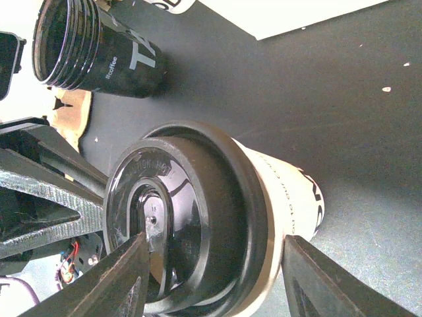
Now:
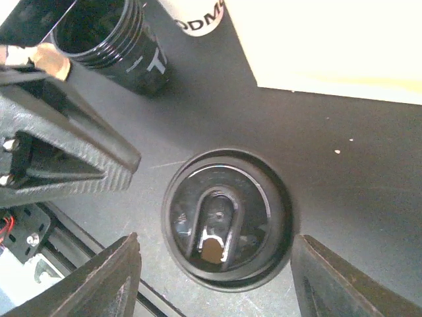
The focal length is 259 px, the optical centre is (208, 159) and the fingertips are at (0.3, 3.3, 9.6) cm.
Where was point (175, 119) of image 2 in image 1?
[184, 112]
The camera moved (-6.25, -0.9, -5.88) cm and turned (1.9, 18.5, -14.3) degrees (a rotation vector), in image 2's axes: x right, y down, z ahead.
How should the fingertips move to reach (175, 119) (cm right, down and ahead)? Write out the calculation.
Same point in image 1: (184, 112)
Lens distortion: small
With the camera's turn undone = (184, 112) rotated by (-1.9, -18.5, 14.3) degrees = (108, 102)
Disparity in x = 108 - 175 = -67 px
Pixels from centre = 108 - 208 = -100 px
Depth = (focal length * move right - pixels from centre * move ahead) / disparity = (259 * (-6.25) - (-100) * (-5.88)) / (-67) = (-1618.75 - 588) / (-67) = -2206.75 / (-67) = 32.9 cm
Right of the camera = (x - centre x) * depth / focal length = (175 - 208) * 32.9 / 259 = -4.2 cm
Down from the camera = (y - centre y) * depth / focal length = (119 - 159) * 32.9 / 259 = -5.1 cm
Offset = (right, down, depth) - fingertips = (-4.2, -5.1, 32.9) - (0.3, 3.3, 9.6) = (-4.5, -8.4, 23.3) cm
Would closing now pinch that exact spot? no
